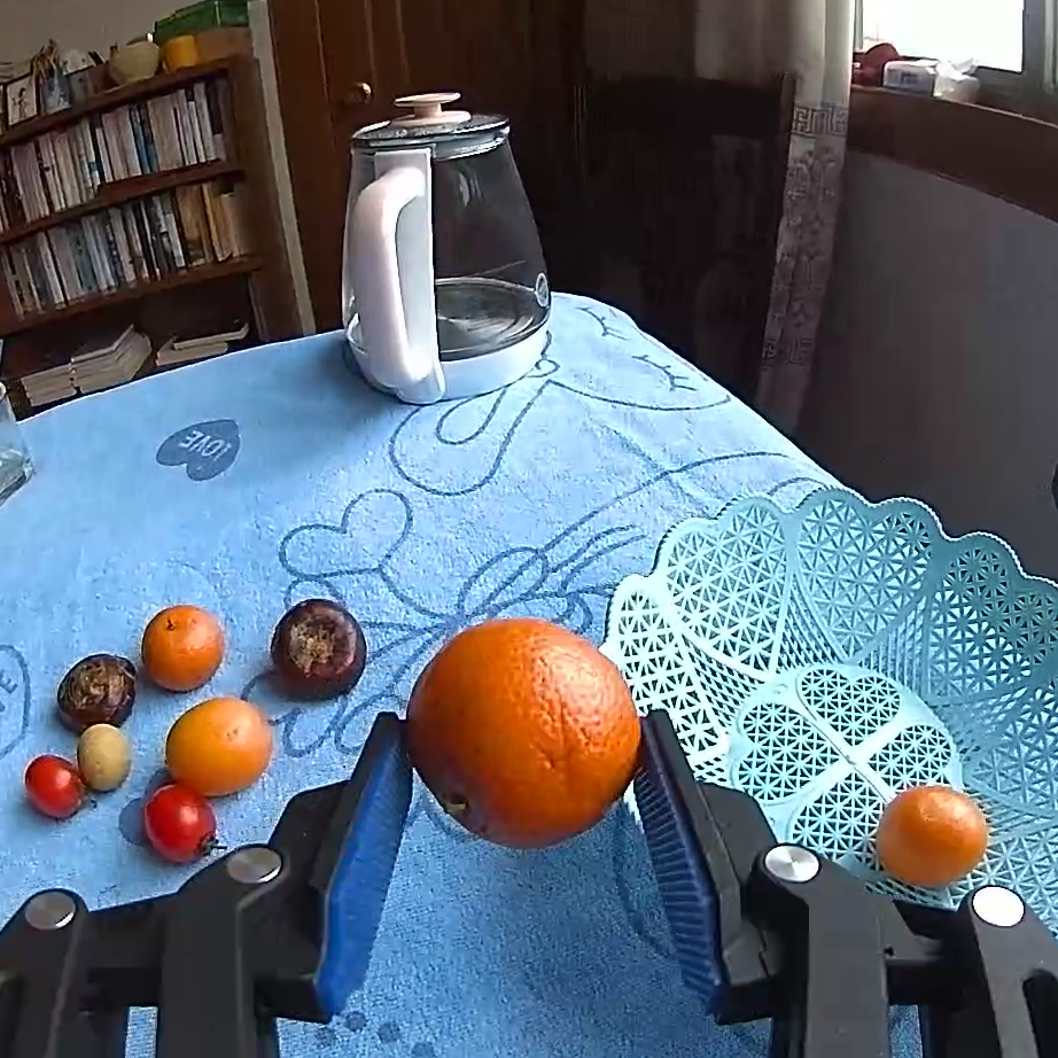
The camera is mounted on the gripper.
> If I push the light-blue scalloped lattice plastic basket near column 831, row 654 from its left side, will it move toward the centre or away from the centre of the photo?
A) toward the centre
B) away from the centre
B
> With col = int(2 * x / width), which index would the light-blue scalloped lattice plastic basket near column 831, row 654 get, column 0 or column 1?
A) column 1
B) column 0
A
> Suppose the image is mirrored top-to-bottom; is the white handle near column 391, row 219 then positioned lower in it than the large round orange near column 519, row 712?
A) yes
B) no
A
